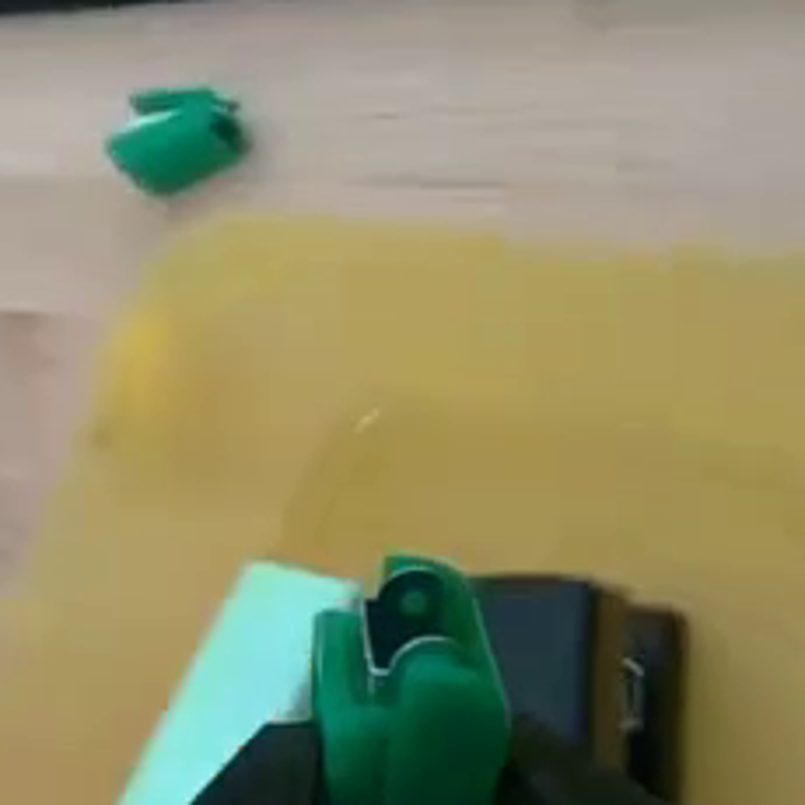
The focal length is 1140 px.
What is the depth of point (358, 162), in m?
0.303
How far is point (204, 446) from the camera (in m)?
0.299
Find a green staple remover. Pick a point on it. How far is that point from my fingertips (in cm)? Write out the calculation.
Where the fingertips would meet: pixel (399, 759), depth ≈ 10.9 cm
Green staple remover: pixel (393, 768), depth ≈ 8.9 cm
Forward = object depth - fingertip depth = 8.9 - 10.9 = -2.0 cm
Right of the fingertips ≈ -0.2 cm
Down from the fingertips ≈ -0.3 cm
Straight-line distance = √(forward² + right² + down²) = √((-2.0)² + (-0.2)² + (-0.3)²) = 2.0 cm
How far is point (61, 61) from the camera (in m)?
0.383
